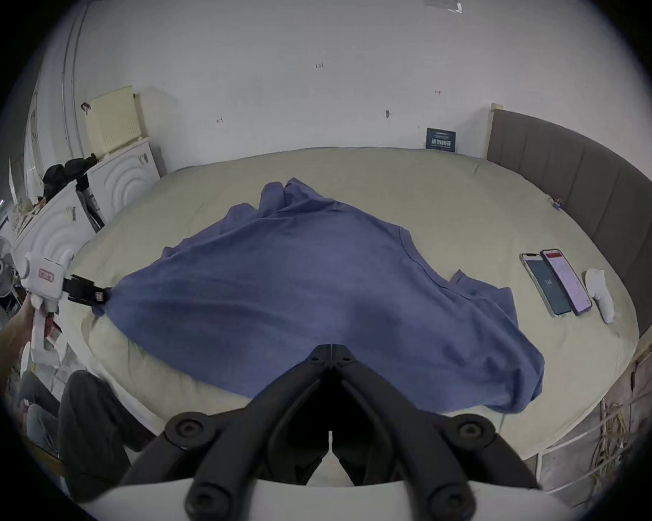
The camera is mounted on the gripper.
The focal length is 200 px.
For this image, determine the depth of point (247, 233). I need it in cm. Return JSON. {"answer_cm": 34}
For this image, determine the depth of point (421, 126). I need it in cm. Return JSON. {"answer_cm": 85}
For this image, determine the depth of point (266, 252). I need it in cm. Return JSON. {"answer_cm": 31}
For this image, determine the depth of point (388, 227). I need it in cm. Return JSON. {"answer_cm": 35}
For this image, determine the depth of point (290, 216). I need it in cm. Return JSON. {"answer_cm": 37}
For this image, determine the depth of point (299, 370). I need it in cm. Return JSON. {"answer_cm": 8}
